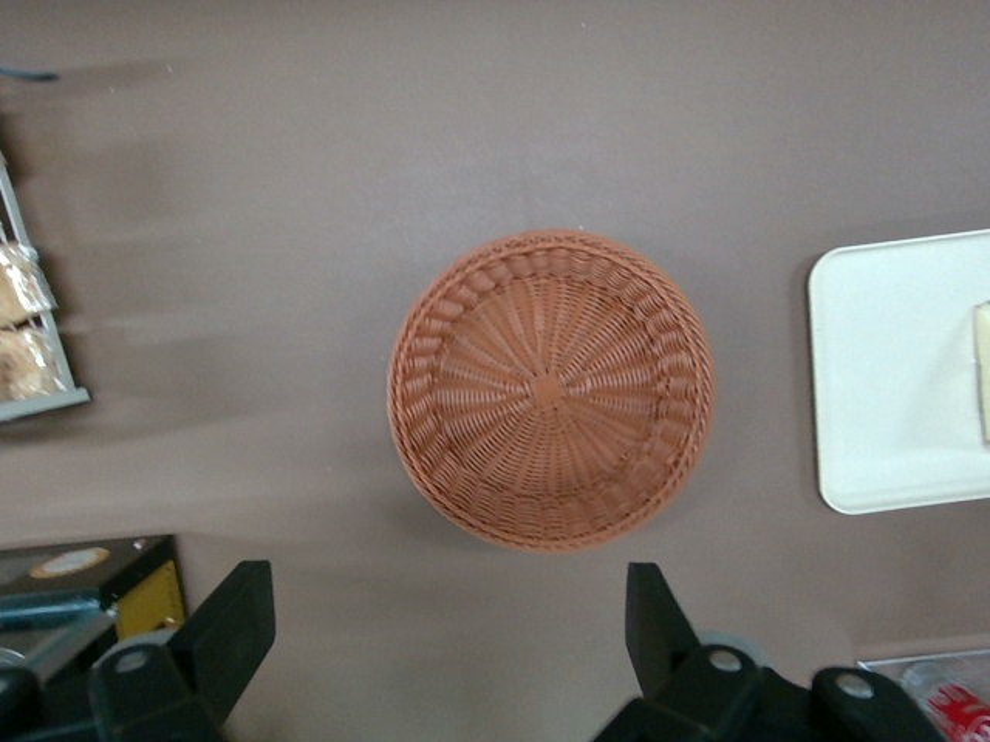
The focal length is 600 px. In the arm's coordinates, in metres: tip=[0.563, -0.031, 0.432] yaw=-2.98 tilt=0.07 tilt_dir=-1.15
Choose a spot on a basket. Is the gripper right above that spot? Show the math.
Basket: at (551, 390)
Spot straight below the gripper: (492, 389)
Error right in the picture ≈ 0.057 m
Error up in the picture ≈ -0.001 m
Picture right, in the arm's axes = (cos(yaw), sin(yaw)) = (cos(-2.98), sin(-2.98)) = (-0.987, -0.161)
Picture up, in the arm's axes = (-sin(yaw), cos(yaw)) = (0.161, -0.987)
Move = error right × picture right + error up × picture up = 0.057 × (-0.987, -0.161) + (-0.001) × (0.161, -0.987) = (-0.056, -0.008) m
Target = tip + move = (0.563, -0.031) + (-0.056, -0.008) = (0.507, -0.039) m
Length of the move = √((-0.056)² + (-0.008)²) = 0.057 m
Lined up (within 0.02 m)? 0.057 ≥ 0.02, so no
